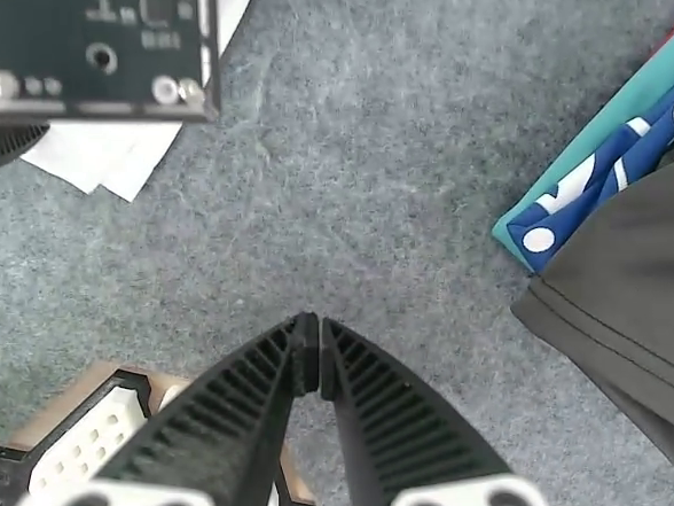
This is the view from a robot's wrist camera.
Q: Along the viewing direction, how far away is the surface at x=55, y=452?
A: 229 millimetres
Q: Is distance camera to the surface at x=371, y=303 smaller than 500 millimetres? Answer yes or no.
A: yes
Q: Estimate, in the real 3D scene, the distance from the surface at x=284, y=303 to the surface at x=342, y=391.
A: 129 millimetres
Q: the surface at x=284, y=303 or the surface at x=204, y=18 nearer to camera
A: the surface at x=204, y=18
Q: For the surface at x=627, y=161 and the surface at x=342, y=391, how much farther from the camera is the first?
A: 90 millimetres
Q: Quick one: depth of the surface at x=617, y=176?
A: 198 millimetres
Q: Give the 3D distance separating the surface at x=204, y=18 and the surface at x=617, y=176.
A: 166 millimetres
